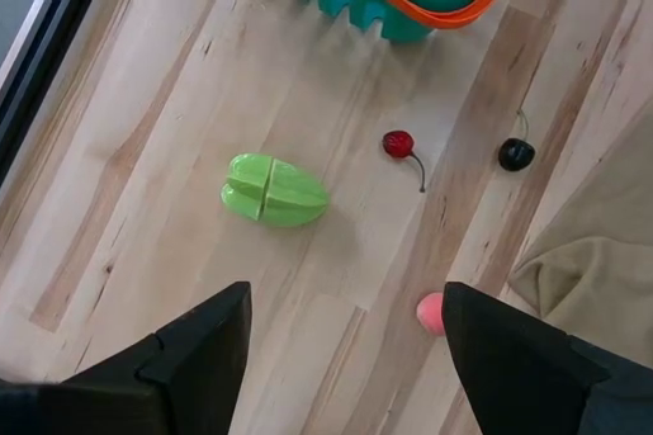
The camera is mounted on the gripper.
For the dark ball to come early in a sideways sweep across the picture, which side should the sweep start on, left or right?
right

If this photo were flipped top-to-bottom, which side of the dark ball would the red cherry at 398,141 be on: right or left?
left

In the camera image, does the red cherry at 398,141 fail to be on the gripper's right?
no

